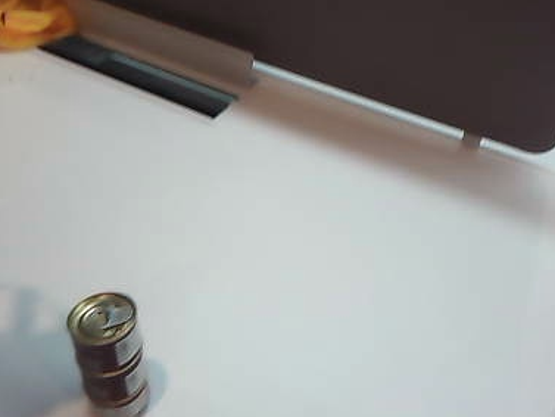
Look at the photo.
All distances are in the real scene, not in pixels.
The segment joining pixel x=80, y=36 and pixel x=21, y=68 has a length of 123 millimeters.
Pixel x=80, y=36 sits 1083 millimeters from the camera.
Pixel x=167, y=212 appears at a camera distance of 774 millimeters.
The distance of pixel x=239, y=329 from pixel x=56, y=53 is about 609 millimeters.
